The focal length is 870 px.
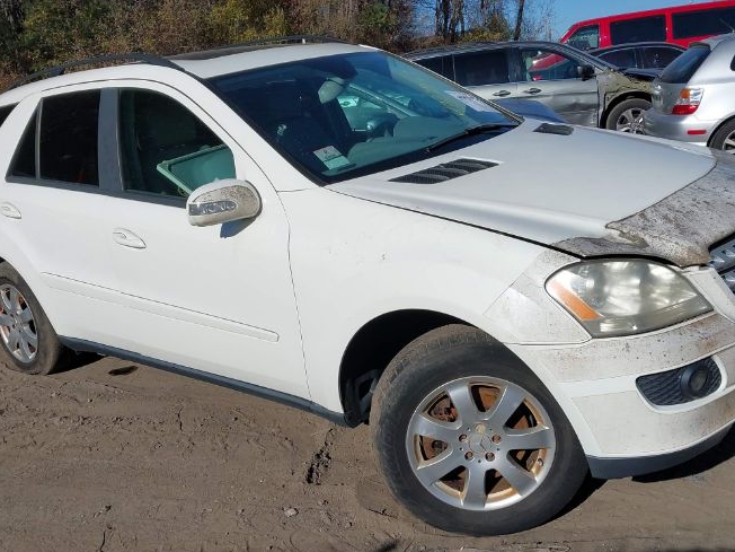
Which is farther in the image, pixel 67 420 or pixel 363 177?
pixel 67 420

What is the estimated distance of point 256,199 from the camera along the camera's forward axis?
3.49 meters

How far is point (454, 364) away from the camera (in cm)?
305

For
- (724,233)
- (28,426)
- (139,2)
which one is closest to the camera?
(724,233)

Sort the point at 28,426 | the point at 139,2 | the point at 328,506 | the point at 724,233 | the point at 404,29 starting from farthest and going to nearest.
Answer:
the point at 404,29 > the point at 139,2 > the point at 28,426 > the point at 328,506 > the point at 724,233

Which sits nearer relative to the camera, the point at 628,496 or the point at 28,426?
the point at 628,496

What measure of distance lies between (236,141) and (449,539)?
1828 mm

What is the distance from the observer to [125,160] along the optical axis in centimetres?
418

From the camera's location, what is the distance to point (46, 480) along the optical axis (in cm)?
406

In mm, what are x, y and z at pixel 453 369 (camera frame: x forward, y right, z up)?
(3058, 303, -329)

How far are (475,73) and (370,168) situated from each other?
846 cm

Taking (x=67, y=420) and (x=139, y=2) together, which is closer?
(x=67, y=420)

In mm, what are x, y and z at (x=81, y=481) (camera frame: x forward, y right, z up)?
(4015, -1335, -958)

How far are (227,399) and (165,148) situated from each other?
1432mm

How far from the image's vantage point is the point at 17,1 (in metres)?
22.4

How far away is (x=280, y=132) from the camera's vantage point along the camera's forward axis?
3739 millimetres

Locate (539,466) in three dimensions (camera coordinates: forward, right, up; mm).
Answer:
(3117, 614, -681)

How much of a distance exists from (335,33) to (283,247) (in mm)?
22894

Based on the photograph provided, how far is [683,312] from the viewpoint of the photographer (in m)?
2.85

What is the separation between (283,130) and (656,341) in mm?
1822

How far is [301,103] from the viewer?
158 inches

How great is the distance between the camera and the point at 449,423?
3.17 m

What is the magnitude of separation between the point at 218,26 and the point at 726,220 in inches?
866
